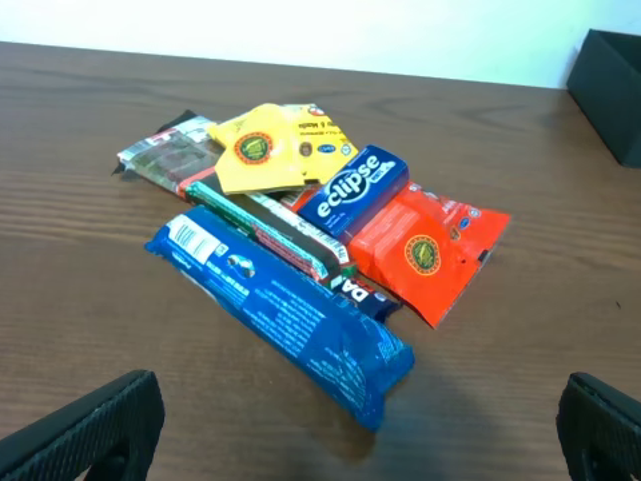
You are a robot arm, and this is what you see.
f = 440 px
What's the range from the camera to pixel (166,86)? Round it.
Roughly 52 cm.

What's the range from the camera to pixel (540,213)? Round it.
Roughly 37 cm.

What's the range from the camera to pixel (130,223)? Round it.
Roughly 34 cm.

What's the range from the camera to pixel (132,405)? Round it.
Roughly 9 cm.

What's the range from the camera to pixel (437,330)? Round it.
Roughly 28 cm.

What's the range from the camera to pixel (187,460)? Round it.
Roughly 22 cm.

